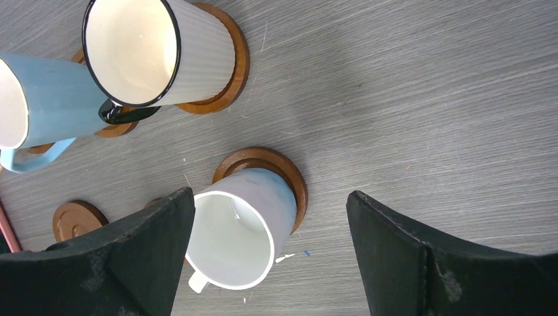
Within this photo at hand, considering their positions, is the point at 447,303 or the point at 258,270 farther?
the point at 258,270

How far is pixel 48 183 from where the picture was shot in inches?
16.79

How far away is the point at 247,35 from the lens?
0.924ft

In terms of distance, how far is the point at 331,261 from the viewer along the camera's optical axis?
1.026ft

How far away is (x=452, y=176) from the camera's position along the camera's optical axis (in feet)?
0.84

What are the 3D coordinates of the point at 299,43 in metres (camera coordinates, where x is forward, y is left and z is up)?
(0.269, -0.023, 0.112)

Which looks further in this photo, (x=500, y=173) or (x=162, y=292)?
(x=500, y=173)

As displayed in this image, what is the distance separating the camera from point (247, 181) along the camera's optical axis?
0.805ft

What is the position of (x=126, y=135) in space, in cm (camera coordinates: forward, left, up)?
(35.9, 19.0, 3.3)

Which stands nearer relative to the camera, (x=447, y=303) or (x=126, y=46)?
(x=447, y=303)

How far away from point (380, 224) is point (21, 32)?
0.50 metres

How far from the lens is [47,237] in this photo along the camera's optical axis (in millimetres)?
460

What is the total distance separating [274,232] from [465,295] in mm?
170

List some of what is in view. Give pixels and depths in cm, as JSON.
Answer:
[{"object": "white cup", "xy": [230, 243], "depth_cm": 28.2}]

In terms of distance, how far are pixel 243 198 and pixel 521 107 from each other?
235 mm

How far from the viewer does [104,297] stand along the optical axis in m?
0.07

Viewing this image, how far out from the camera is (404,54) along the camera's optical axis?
0.24 metres

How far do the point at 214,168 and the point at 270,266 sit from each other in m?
0.15
